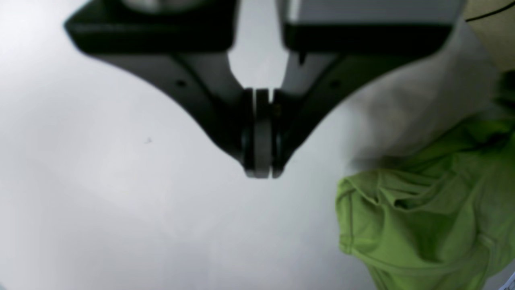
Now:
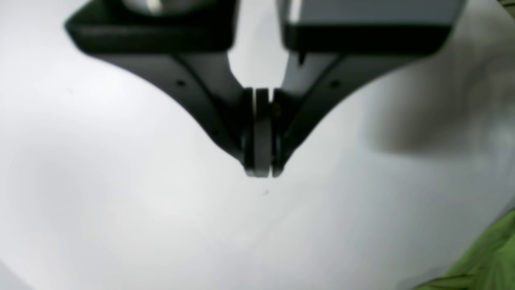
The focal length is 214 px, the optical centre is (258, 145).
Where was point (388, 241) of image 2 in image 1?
[276, 209]
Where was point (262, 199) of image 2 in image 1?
[146, 152]
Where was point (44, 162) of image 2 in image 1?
out of view
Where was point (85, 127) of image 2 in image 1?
out of view
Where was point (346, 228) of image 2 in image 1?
[236, 193]
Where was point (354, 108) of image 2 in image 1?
[256, 65]
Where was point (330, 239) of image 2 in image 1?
[219, 203]
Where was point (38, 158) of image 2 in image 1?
out of view
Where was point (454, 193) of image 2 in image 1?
[342, 169]
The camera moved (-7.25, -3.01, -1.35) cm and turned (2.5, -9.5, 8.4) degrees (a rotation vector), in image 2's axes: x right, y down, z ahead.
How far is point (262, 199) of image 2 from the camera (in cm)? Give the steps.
In image 1: (146, 152)
Lens distortion: small
With the camera's turn undone = (146, 152) rotated by (-2.5, 9.5, -8.4) degrees = (190, 173)
Shift in x = 190 - 262 = -72 px
Pixels from centre = 190 - 258 = -68 px
Depth = (focal length * move right - pixels from centre * move ahead) / shift = (214 * (-7.25) - (-68) * (-1.35)) / (-72) = (-1551.5 - 91.8) / (-72) = -1643.3 / (-72) = 22.8 cm
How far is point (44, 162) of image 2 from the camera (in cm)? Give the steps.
In image 1: out of view, so can't triangulate
Depth ~ 23.8 cm
